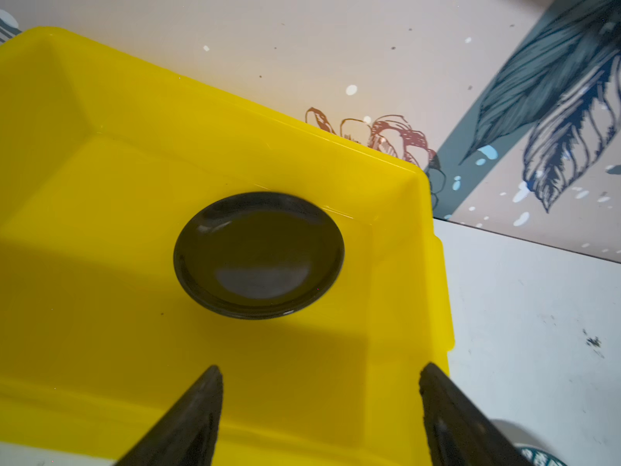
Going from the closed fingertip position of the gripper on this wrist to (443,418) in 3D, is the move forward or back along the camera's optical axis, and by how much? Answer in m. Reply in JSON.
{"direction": "back", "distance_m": 0.017}

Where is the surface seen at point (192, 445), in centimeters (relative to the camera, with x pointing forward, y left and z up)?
(7.7, 3.3, -5.7)

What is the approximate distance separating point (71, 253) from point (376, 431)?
0.947 feet

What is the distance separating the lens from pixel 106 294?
0.733 ft

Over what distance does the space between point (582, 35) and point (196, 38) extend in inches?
13.34

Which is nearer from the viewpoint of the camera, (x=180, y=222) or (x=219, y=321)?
(x=219, y=321)

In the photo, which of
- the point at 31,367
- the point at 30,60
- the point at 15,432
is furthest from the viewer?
the point at 30,60

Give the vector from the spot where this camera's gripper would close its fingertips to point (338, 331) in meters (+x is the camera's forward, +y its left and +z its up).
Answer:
(0.160, -0.025, -0.040)

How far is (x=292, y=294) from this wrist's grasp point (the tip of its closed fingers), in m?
0.152

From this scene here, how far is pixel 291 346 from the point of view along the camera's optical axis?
0.237m

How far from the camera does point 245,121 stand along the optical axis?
24.7 centimetres

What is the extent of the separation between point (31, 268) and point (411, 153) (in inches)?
15.07

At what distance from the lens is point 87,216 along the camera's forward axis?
0.249 meters

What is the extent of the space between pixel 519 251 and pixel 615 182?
13.9 centimetres

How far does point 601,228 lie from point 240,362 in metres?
0.578

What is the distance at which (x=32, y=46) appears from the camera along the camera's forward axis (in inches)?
8.34

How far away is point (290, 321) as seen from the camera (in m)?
0.249

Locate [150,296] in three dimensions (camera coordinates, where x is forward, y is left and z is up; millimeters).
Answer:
(231, 137, -50)

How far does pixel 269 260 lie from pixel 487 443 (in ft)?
0.715

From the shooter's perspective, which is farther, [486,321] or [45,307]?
[486,321]

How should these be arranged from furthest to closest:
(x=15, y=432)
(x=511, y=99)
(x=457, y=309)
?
(x=457, y=309)
(x=511, y=99)
(x=15, y=432)

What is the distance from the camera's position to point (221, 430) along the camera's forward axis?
0.647 feet

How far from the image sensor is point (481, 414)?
0.069 metres

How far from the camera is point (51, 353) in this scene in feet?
0.649

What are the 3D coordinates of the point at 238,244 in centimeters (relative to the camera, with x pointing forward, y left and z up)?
(26.5, 7.2, -1.1)

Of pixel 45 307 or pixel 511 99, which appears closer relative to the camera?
pixel 45 307

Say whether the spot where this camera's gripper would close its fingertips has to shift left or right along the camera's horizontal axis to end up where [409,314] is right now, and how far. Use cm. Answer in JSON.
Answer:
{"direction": "right", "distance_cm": 7.9}
